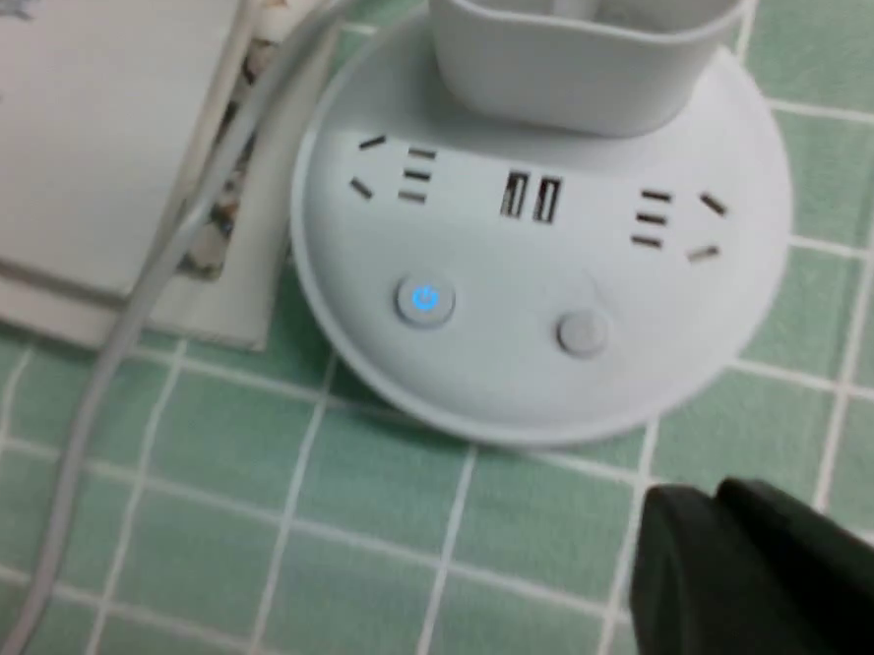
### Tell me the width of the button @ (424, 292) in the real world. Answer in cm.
1.5

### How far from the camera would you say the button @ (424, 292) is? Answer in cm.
23.7

